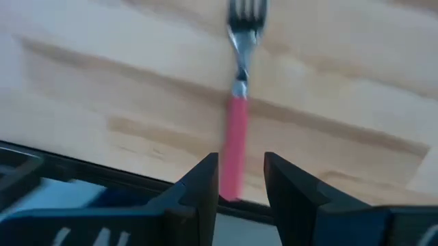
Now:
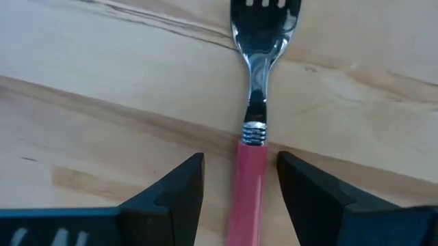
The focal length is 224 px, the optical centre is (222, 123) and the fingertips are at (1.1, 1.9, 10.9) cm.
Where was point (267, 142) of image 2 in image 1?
[248, 99]
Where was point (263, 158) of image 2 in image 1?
[246, 111]
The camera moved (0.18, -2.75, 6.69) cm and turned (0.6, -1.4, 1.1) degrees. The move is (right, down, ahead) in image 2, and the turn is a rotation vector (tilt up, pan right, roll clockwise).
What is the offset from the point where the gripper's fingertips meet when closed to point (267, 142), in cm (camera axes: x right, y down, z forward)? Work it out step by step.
Same point in image 1: (248, 99)
Lens distortion: small
Corrected for the turn = (248, 99) rotated by (-0.6, 1.4, -1.1) degrees = (253, 101)
Parallax in y = 101 - 142 = -41 px
Pixels from centre = 101 - 123 = -22 px
Depth = (focal length * move down - pixels from centre * move ahead) / parallax = (224 * (-2.75) - (-22) * 6.69) / (-41) = (-616 - (-147.18)) / (-41) = -468.82 / (-41) = 11.4 cm
Right of the camera = (x - centre x) * depth / focal length = (267 - 222) * 11.4 / 224 = 2.3 cm
Down from the camera = (y - centre y) * depth / focal length = (142 - 123) * 11.4 / 224 = 1.0 cm
Offset = (right, down, depth) - fingertips = (2.3, 1.0, 11.4) - (1.1, 1.9, 10.9) = (1.2, -0.9, 0.5) cm
If I closed now, would that point be between the fingertips? maybe
